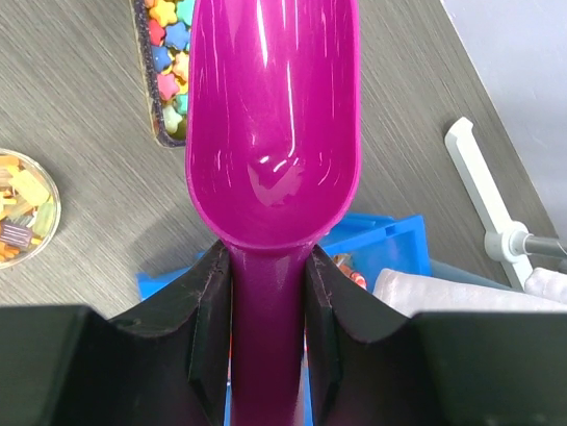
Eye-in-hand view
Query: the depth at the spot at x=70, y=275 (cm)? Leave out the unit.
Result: 34.1
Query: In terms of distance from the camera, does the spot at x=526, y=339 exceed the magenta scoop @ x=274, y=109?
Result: no
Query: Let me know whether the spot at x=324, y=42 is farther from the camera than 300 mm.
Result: no
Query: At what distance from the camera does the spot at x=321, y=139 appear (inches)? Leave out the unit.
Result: 5.4
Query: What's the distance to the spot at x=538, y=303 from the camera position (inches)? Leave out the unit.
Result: 6.5
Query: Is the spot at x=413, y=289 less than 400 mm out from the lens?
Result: yes
